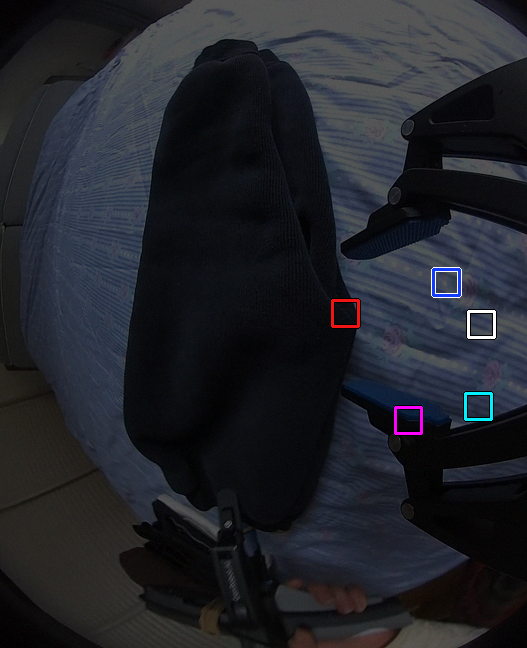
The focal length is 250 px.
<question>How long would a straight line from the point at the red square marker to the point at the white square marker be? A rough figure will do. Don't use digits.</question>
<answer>One hundred three millimetres</answer>
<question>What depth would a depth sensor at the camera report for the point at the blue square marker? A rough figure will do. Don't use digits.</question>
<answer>One hundred thirty-nine millimetres</answer>
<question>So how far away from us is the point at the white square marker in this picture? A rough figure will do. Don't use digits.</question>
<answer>One hundred thirty-one millimetres</answer>
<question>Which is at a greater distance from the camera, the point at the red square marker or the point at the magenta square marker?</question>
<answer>The point at the red square marker</answer>
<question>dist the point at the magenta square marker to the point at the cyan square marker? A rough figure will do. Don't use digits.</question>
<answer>One hundred thirty-six millimetres</answer>
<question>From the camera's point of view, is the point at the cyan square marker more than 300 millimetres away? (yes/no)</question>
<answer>No</answer>
